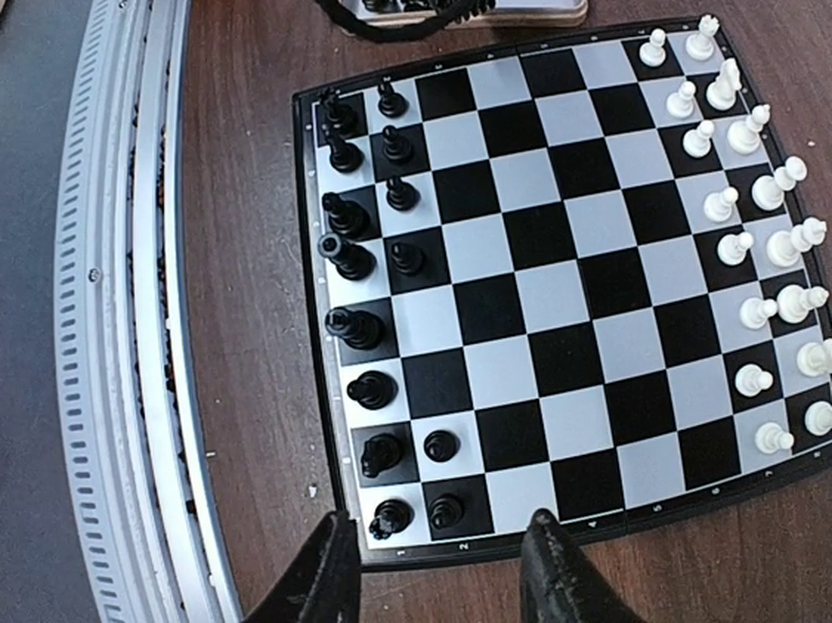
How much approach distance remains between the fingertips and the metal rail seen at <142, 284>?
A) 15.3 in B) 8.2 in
B
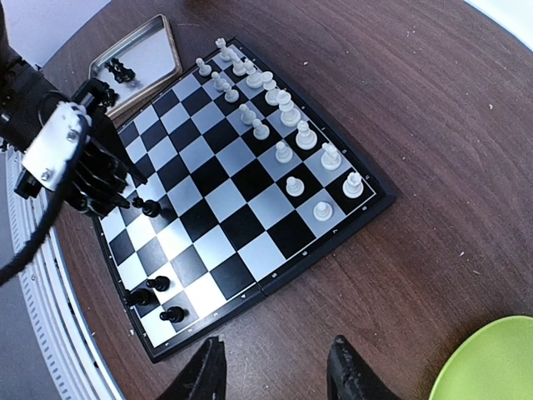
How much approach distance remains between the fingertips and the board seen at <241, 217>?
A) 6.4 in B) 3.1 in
A
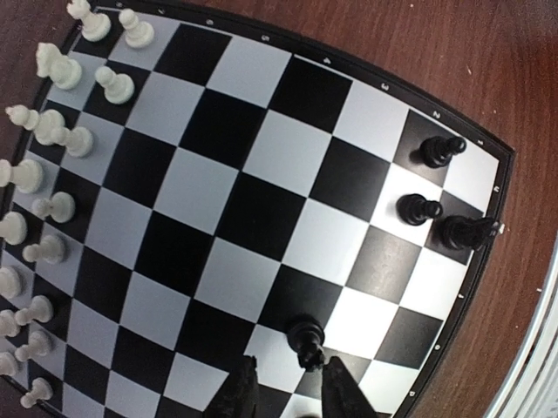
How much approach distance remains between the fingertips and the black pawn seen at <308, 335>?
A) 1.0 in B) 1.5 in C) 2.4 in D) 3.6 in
A
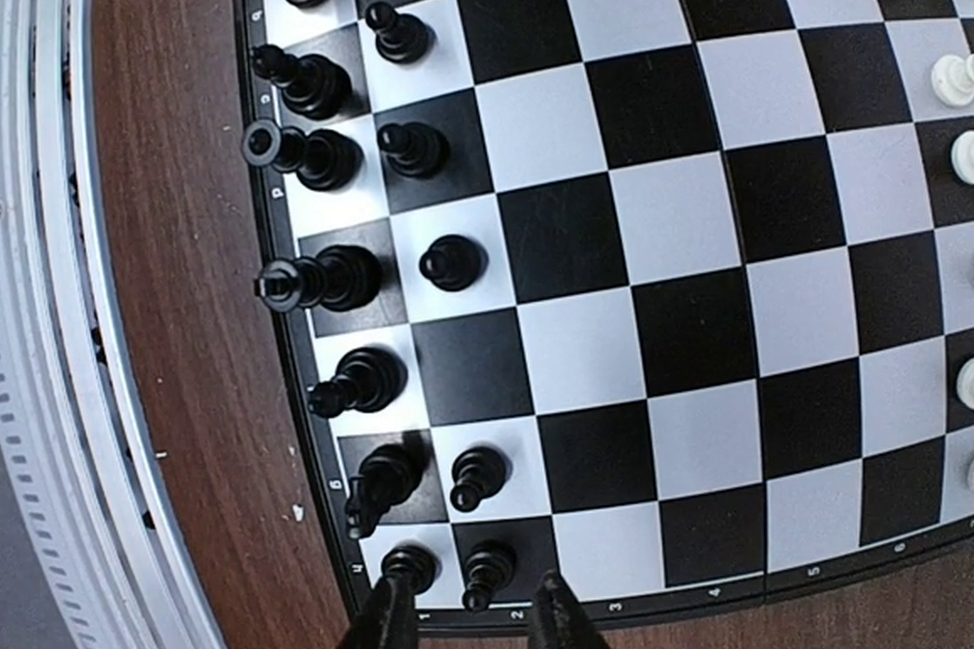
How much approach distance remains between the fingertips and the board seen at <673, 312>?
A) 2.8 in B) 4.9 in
A
